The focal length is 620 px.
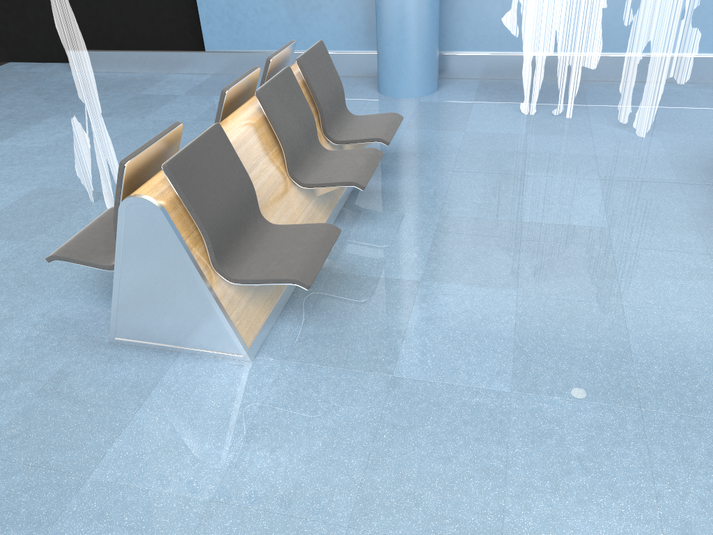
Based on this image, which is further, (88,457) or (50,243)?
(50,243)

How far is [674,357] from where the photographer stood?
8.67 ft

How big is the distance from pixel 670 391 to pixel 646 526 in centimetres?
68

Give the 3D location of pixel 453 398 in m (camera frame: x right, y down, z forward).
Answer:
(0.39, 0.53, 2.50)

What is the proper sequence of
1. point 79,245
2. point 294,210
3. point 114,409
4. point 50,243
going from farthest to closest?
point 50,243 → point 294,210 → point 79,245 → point 114,409

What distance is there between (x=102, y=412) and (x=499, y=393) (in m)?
1.63

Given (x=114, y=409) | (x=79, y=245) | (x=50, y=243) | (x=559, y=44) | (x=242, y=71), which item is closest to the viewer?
(x=114, y=409)

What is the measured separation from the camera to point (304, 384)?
2.62 m

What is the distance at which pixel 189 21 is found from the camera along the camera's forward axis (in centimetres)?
708

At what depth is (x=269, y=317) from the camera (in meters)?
2.96

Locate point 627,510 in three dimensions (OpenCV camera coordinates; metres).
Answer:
(0.89, 0.80, 2.03)

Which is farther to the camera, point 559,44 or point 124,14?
point 124,14

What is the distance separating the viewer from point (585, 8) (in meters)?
4.70

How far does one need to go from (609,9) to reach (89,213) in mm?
4819

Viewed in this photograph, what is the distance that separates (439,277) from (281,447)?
4.34ft

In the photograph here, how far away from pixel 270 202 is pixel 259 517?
1622 mm

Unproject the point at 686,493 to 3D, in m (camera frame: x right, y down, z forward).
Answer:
(1.11, 0.76, 2.08)

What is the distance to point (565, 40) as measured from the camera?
487 cm

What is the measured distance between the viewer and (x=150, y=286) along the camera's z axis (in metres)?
2.67

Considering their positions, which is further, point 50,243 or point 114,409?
point 50,243

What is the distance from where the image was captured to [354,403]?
2.51m

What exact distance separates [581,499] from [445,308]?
1.15 metres

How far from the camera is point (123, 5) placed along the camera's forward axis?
716cm
